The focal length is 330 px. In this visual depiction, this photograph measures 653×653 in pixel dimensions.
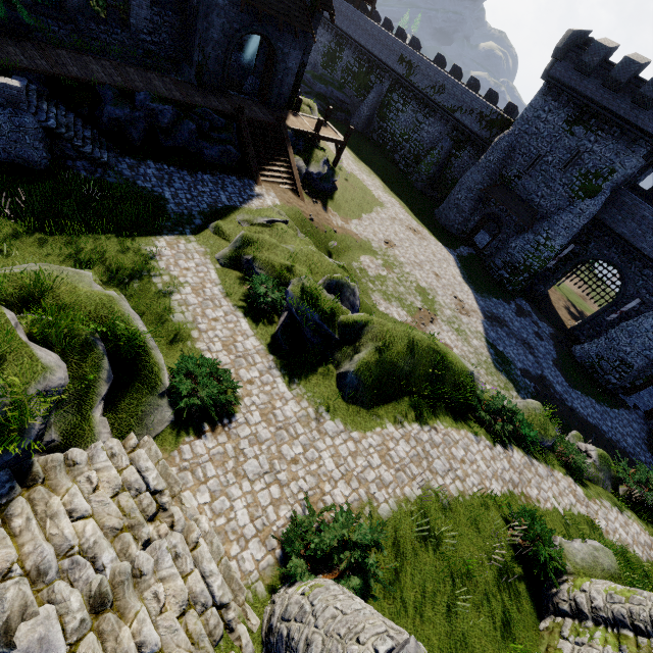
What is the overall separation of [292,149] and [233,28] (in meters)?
7.06

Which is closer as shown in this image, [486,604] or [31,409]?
[31,409]

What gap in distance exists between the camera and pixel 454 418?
1297 centimetres

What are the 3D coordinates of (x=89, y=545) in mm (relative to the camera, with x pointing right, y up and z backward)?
(-3931, -3626, -5410)

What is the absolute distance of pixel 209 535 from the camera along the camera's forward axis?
22.9ft

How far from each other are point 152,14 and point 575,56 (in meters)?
30.3

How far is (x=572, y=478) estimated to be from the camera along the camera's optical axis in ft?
49.0

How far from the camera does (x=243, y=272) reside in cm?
1359

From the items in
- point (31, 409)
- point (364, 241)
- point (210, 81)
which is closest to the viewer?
point (31, 409)

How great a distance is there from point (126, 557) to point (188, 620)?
1520 mm

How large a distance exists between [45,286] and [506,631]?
14021mm

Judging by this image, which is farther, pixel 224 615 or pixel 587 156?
pixel 587 156

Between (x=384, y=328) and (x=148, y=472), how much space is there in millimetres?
8970

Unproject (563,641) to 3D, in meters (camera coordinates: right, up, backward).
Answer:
(6.11, -8.11, -8.41)

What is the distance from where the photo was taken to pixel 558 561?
9.87 m

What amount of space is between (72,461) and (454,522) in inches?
390

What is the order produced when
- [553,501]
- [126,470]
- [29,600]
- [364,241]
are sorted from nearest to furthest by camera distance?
1. [29,600]
2. [126,470]
3. [553,501]
4. [364,241]

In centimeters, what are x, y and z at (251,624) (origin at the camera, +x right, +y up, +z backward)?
(-146, -580, -634)

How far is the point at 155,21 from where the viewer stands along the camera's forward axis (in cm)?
1866

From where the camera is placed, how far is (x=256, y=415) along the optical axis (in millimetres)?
9602

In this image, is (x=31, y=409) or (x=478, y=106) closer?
(x=31, y=409)

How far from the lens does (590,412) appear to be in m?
23.8

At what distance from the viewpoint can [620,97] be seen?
78.8 ft
